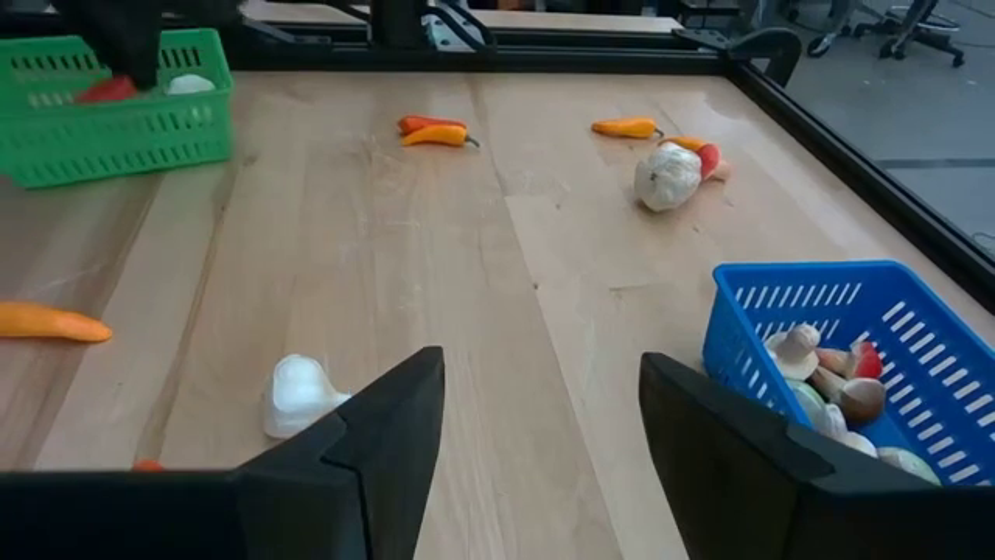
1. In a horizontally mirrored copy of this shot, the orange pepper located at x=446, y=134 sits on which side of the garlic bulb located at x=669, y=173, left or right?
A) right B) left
A
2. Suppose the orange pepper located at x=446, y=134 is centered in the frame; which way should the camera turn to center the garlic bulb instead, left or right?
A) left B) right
B
